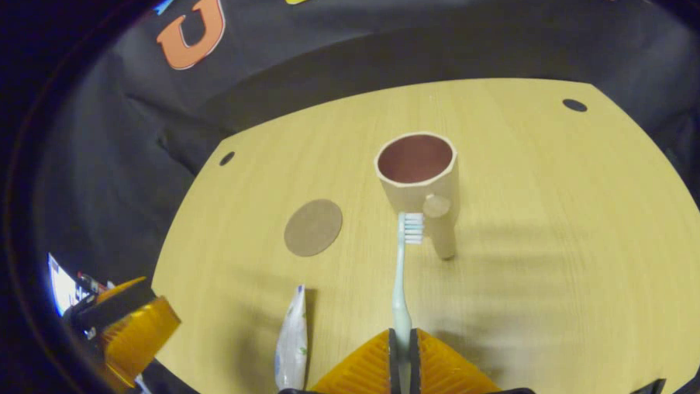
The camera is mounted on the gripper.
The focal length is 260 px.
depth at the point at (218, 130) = 74.0 cm.
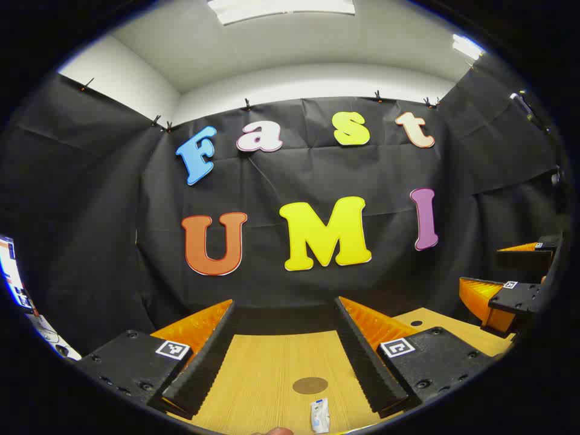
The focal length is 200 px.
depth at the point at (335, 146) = 80.7 cm.
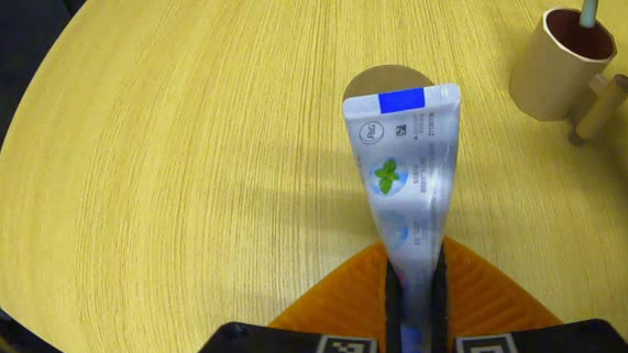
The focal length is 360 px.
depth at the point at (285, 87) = 33.7 cm.
